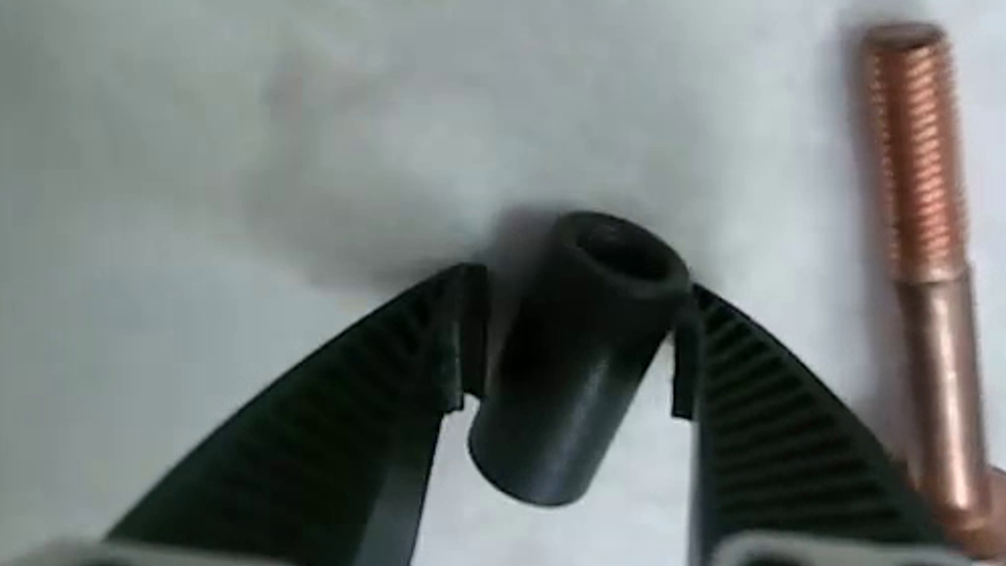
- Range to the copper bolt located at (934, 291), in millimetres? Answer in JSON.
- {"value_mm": 112}
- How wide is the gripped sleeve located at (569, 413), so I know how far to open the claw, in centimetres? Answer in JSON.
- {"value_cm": 1.9}
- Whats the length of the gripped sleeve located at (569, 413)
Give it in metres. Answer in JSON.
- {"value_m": 0.042}
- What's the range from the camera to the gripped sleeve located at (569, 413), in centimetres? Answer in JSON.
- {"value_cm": 12.3}
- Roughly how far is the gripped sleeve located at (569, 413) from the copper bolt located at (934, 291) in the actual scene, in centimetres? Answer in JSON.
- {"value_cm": 4.9}
